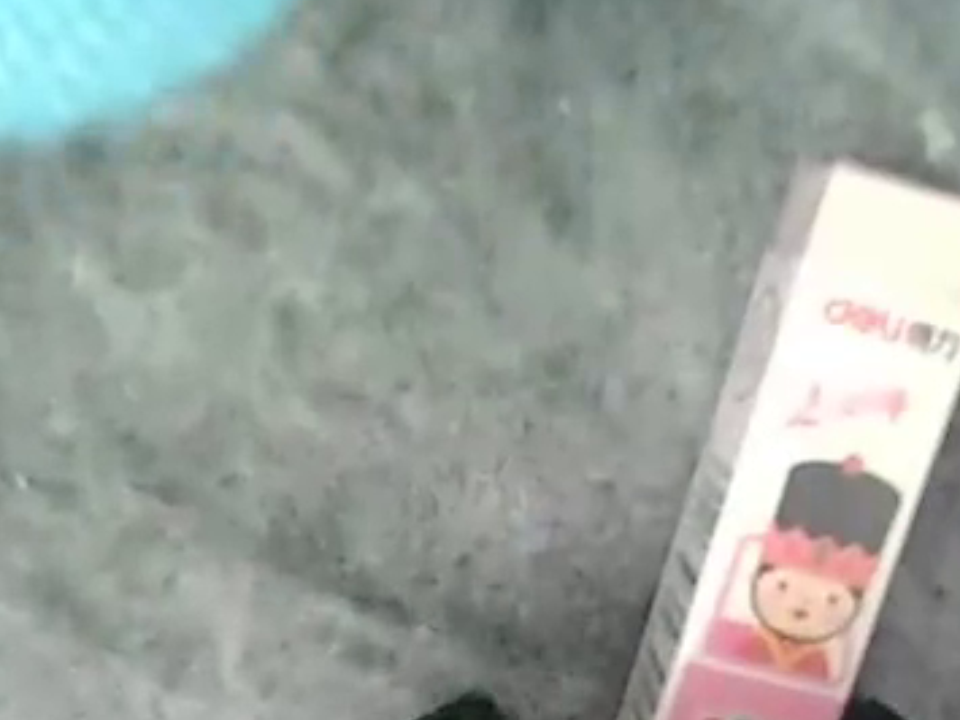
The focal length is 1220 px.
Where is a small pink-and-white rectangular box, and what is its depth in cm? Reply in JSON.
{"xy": [882, 263], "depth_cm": 9.6}
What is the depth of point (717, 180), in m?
0.109
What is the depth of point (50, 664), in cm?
11.5
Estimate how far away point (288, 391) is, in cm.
11.1
